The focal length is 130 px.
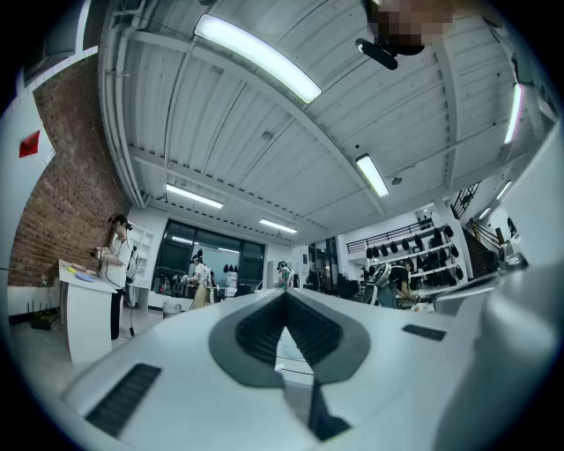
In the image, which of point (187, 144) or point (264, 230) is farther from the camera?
point (264, 230)

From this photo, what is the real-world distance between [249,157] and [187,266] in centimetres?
347.7

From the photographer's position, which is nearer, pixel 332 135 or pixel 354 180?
pixel 332 135

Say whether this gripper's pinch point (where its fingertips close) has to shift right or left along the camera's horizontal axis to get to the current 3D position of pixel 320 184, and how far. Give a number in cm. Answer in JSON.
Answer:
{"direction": "right", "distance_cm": 73.8}

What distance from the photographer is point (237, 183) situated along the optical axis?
2547 millimetres

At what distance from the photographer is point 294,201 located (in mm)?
3095

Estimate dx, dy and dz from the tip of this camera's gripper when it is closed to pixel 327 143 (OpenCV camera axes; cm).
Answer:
(57.2, -112.3, 141.7)

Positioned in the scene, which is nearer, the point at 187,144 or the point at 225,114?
the point at 225,114

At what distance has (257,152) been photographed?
1.91 metres

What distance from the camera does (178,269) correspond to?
3.10 metres

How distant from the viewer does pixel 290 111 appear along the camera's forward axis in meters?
1.18

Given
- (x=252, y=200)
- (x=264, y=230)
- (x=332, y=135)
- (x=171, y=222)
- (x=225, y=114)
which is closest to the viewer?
(x=225, y=114)

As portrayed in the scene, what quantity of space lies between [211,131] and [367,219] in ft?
14.52

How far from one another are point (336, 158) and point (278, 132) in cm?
100.0

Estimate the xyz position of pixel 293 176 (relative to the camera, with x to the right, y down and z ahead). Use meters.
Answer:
(0.187, -0.896, 2.373)

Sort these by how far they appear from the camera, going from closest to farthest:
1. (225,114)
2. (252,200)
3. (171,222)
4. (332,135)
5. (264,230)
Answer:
(225,114) < (332,135) < (252,200) < (171,222) < (264,230)

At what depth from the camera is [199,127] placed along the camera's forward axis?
1.43 metres

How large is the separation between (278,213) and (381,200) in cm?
262.6

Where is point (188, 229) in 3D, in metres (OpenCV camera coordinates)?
(-2.906, 0.142, 3.574)

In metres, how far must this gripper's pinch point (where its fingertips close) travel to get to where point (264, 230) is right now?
4.69

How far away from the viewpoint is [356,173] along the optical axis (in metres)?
1.97

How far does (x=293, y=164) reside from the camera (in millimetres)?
2104

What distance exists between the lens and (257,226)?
177.23 inches

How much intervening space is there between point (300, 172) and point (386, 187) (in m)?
1.58

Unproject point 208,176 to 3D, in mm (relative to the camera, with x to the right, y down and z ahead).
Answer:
(-1450, -942, 2307)

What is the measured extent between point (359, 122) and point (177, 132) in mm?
2569
